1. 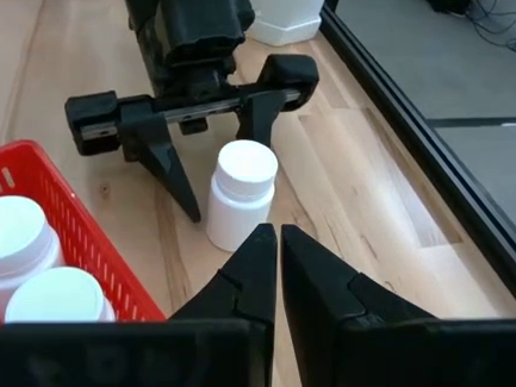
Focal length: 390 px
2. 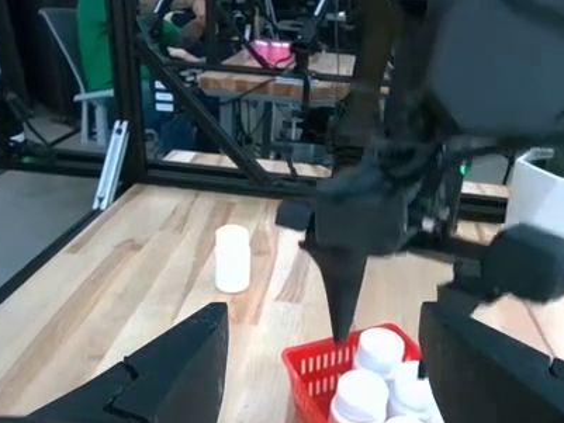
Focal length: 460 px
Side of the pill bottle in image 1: left.
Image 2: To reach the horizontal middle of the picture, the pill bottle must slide left.
